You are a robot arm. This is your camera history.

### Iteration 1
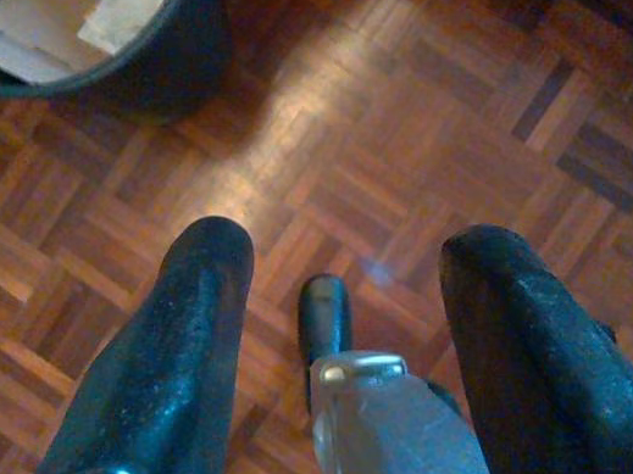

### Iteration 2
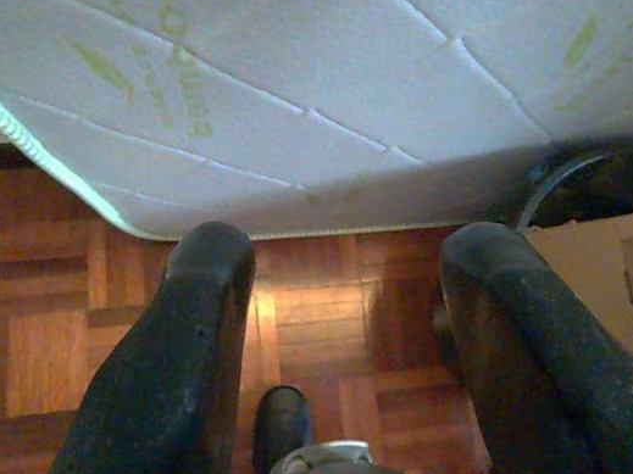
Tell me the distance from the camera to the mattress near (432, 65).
~29.5 cm
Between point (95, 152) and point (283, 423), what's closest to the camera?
Point (95, 152)
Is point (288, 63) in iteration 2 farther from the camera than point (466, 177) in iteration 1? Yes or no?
No
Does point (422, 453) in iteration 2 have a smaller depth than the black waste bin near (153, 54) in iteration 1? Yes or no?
No
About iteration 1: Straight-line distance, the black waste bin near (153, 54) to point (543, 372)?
~41.8 cm
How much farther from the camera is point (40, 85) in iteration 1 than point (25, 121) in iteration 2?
6.6 cm
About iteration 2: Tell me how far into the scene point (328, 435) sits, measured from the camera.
~63.7 cm
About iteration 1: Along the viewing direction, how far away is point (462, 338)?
~9.6 cm
